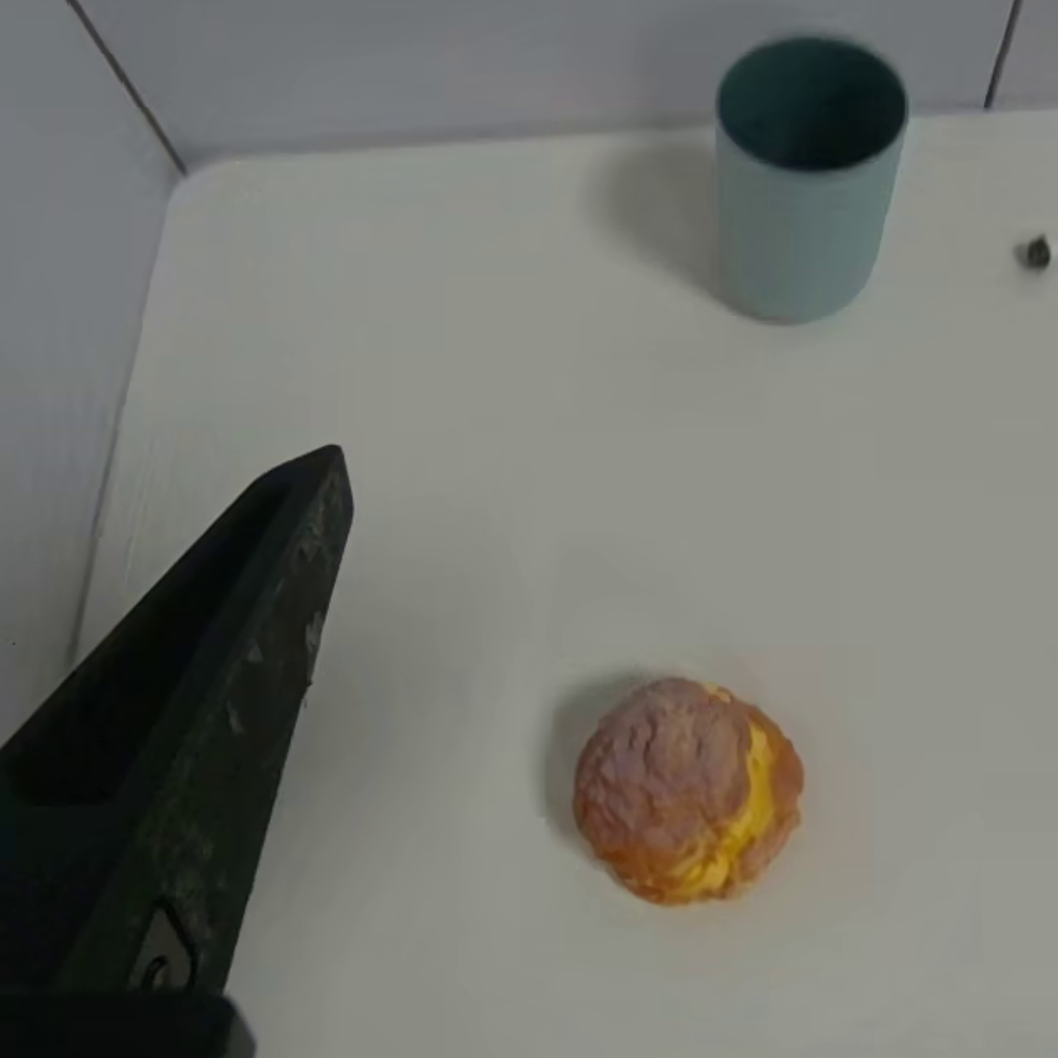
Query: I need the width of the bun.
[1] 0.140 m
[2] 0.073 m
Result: 2
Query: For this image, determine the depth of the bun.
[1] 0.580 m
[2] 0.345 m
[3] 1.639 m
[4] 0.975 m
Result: 2
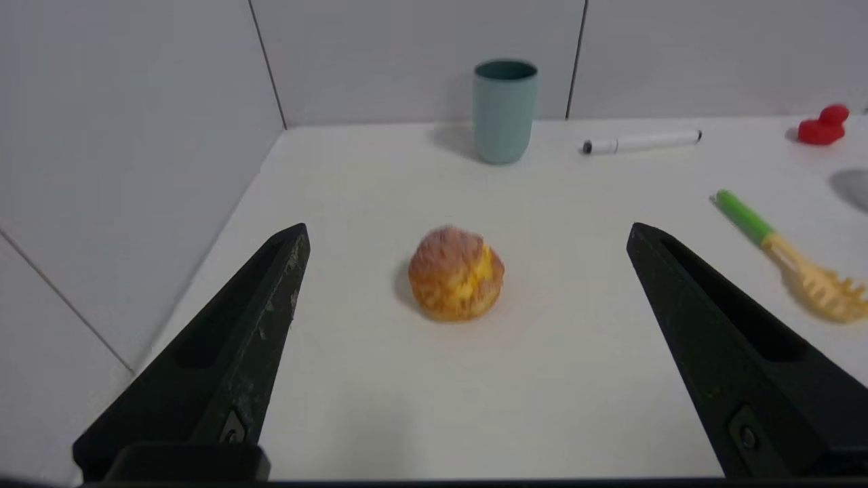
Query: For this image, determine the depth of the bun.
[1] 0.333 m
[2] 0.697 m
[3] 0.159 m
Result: 1
